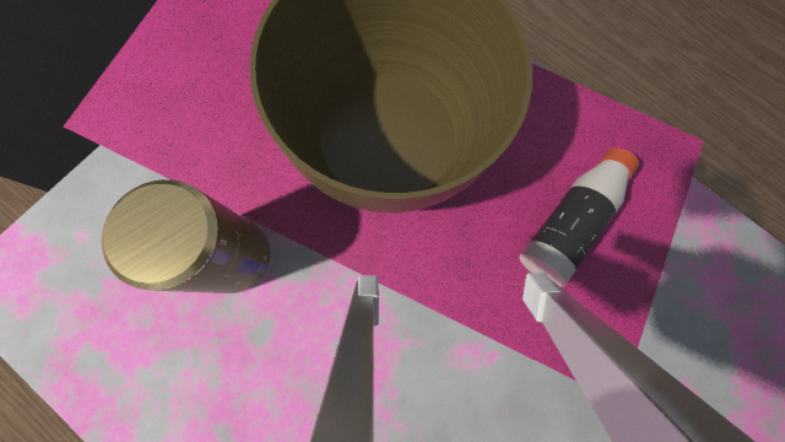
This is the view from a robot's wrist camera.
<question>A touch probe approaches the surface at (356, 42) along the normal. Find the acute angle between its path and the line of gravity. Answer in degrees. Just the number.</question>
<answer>72</answer>
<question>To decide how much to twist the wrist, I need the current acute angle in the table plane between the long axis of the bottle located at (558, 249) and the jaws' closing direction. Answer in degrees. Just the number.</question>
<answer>49</answer>
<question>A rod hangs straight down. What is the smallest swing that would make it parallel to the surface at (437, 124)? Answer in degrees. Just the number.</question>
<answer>90</answer>
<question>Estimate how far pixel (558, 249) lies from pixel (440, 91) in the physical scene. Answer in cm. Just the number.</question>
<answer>18.6</answer>
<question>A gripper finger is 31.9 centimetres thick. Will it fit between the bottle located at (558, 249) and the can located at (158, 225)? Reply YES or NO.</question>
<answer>NO</answer>
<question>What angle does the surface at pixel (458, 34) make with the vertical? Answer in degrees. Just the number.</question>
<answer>10</answer>
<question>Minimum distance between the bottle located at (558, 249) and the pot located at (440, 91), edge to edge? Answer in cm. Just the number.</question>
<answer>7.9</answer>
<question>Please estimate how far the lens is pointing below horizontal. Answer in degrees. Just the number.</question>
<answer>78</answer>
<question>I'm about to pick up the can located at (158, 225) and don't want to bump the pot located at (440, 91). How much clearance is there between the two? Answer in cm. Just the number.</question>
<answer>5.3</answer>
